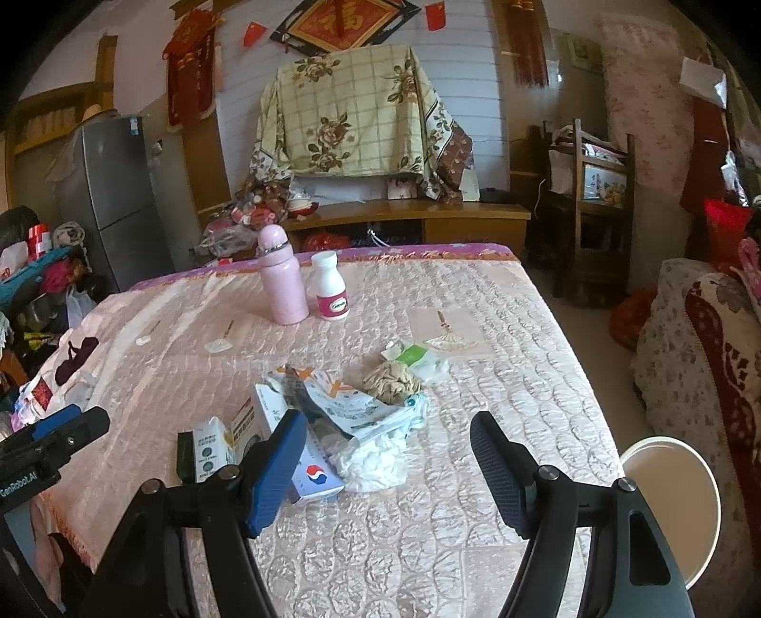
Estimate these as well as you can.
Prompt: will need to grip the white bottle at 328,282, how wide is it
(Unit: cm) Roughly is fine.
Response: about 5 centimeters

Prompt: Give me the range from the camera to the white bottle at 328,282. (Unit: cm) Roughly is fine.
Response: about 44 centimeters

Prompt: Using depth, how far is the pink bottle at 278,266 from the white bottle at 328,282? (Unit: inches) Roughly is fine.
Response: about 3 inches

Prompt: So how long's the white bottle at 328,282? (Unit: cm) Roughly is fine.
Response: about 11 centimeters

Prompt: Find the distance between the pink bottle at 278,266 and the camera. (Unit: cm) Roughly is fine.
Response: about 42 centimeters

